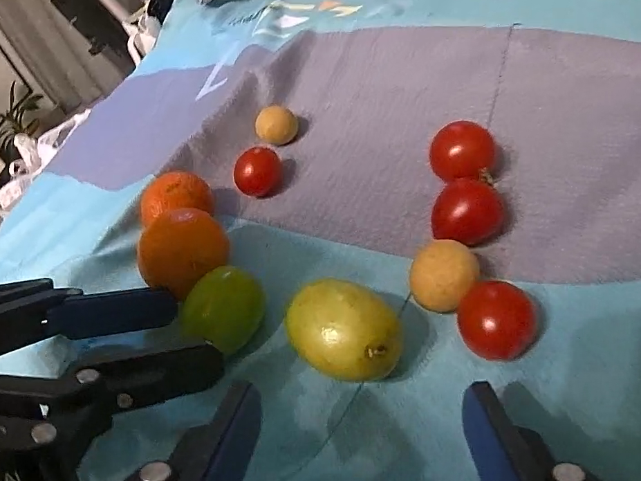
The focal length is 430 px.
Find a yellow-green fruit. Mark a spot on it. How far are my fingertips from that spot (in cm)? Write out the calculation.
Where the fingertips would meet: at (370, 401), depth ≈ 12.9 cm
Yellow-green fruit: at (344, 339), depth ≈ 13.6 cm
Ahead = object depth - fingertip depth = 13.6 - 12.9 = 0.7 cm
Right of the fingertips ≈ -0.8 cm
Down from the fingertips ≈ -1.9 cm
Total distance = √(ahead² + right² + down²) = √(0.7² + (-0.8)² + (-1.9)²) = 2.2 cm
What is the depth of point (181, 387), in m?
0.128
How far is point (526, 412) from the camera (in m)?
0.125
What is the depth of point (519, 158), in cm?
18.8
